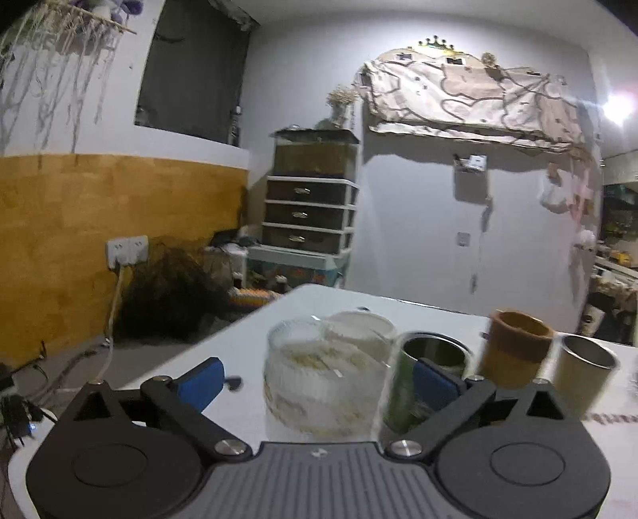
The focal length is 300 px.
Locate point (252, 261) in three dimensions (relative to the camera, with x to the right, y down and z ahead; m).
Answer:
(-0.252, -0.116, 1.111)

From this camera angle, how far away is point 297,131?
104.7cm

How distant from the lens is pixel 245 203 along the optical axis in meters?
1.376

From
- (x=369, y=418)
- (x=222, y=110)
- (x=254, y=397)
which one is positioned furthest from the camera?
(x=222, y=110)

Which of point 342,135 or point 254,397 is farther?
point 342,135

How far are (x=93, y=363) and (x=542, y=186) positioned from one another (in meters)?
1.648

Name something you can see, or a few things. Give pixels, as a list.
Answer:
- clear ribbed stemmed glass [319,379]

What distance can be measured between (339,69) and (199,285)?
112.1cm

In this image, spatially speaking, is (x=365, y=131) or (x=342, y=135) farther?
(x=365, y=131)

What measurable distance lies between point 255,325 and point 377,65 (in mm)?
1211

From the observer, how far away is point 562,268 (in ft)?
3.107

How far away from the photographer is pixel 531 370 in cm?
21.3

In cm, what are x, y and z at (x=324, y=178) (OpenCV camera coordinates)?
(2.1, -41.0, 102.8)

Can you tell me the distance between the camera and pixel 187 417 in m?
0.070

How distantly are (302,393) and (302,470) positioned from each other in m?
0.095

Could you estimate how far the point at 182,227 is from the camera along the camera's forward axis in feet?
3.342

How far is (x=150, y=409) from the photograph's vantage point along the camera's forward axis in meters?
0.079

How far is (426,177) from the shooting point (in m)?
1.086
